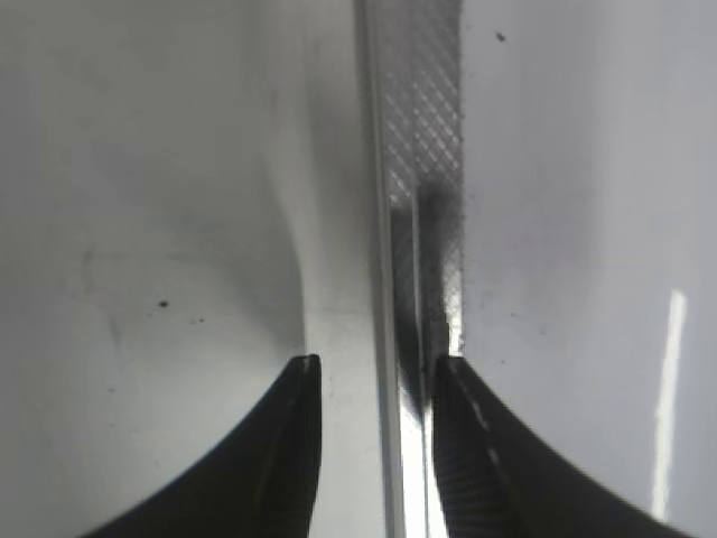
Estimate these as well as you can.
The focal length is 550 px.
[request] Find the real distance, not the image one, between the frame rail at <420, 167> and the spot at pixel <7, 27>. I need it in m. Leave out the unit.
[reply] 0.081
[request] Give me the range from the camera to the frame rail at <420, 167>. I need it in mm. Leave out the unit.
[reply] 108
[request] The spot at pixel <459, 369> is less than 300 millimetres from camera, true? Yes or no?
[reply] Yes.
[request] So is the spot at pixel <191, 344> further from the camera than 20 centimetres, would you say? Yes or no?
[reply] No.
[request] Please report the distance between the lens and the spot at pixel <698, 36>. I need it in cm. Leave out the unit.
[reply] 11.4
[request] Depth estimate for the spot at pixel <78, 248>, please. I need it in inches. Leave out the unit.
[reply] 4.4
